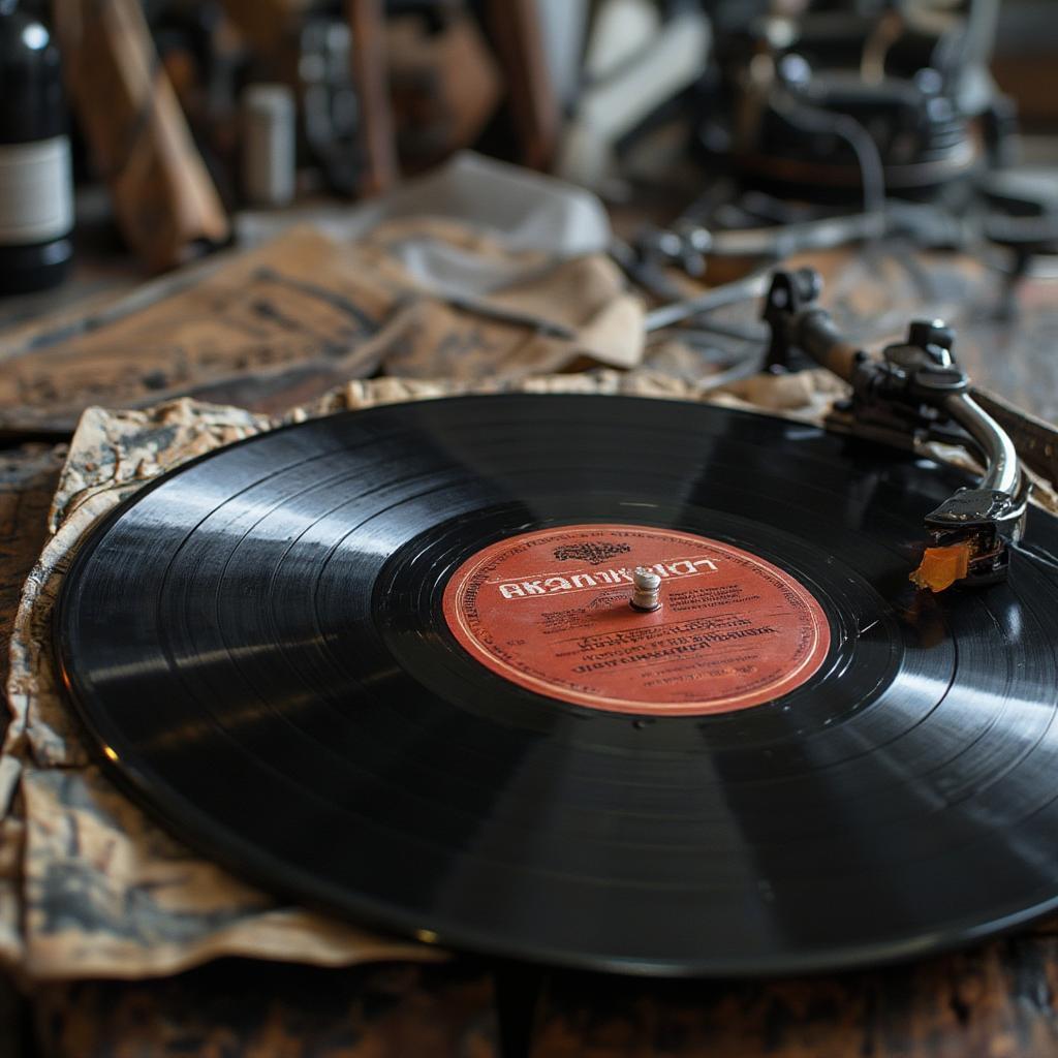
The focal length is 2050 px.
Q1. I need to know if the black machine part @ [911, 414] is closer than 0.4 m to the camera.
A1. Nope

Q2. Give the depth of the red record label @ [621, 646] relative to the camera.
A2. About 0.51 m

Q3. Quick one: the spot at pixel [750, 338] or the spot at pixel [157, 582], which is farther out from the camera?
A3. The spot at pixel [750, 338]

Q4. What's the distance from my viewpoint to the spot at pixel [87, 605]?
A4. About 0.50 m

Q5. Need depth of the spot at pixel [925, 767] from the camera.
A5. About 0.47 m

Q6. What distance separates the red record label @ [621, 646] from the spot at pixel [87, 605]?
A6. About 0.13 m

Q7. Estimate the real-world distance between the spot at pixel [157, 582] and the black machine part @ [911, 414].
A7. About 0.24 m

